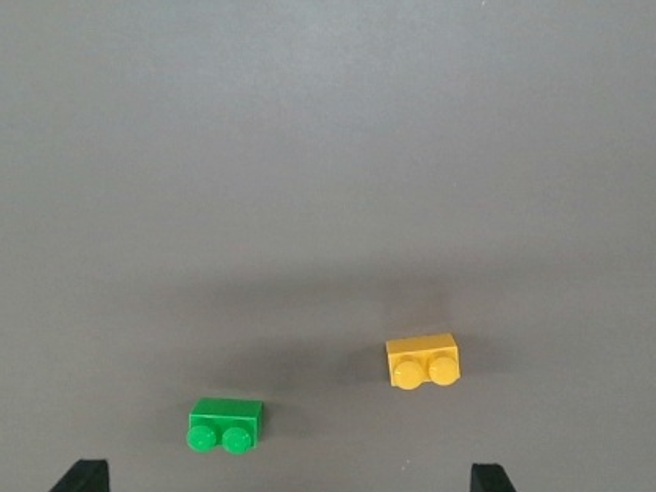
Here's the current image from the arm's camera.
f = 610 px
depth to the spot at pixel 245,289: 57 cm
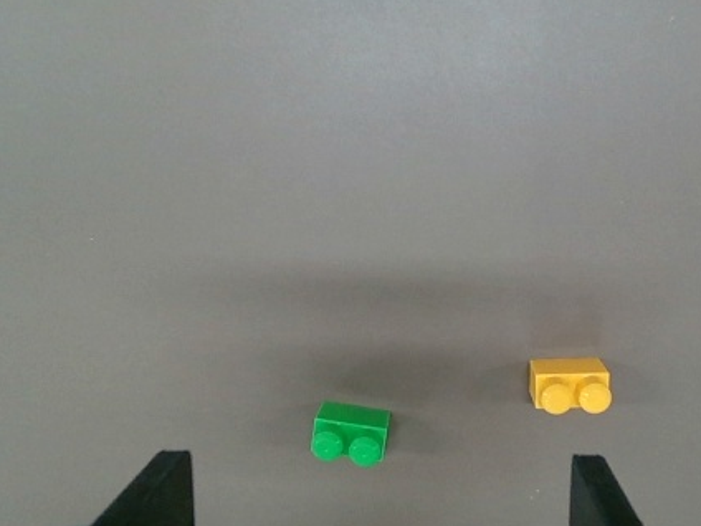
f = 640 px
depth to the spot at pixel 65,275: 60 cm
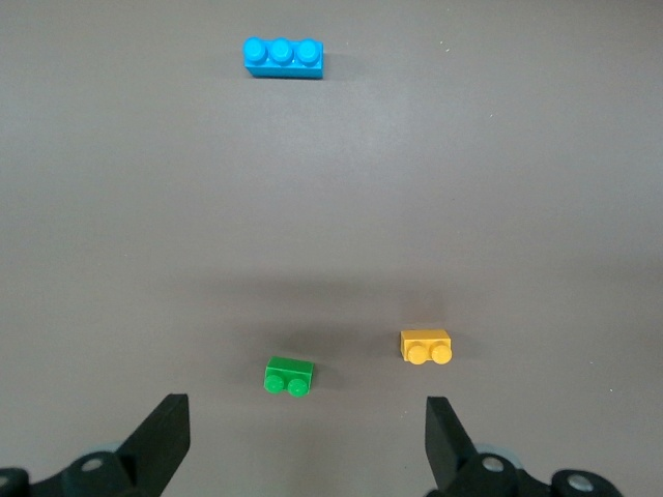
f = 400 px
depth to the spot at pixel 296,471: 61 cm
